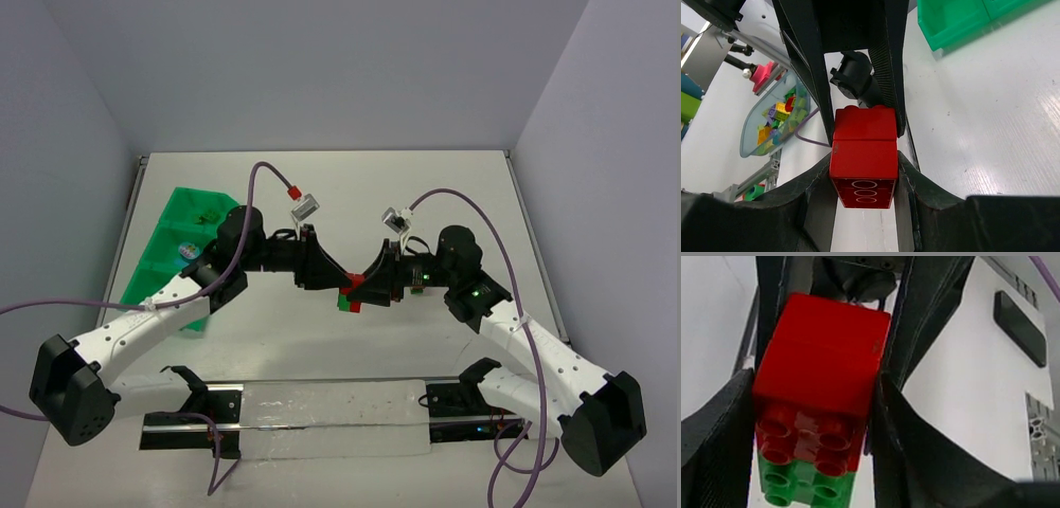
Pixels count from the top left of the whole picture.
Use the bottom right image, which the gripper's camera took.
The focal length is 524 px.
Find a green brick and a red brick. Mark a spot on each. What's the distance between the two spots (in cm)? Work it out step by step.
Green brick: at (806, 479), depth ≈ 15.7 cm
Red brick: at (821, 349), depth ≈ 14.3 cm
Difference across the image ≈ 4.0 cm
Depth difference = 15.7 - 14.3 = 1.4 cm
Total distance = √(difference across the image² + depth difference²) = √(4.0² + 1.4²) = 4.2 cm
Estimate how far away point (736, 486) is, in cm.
10.8
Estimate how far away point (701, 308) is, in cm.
46.5
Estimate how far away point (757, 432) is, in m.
0.143
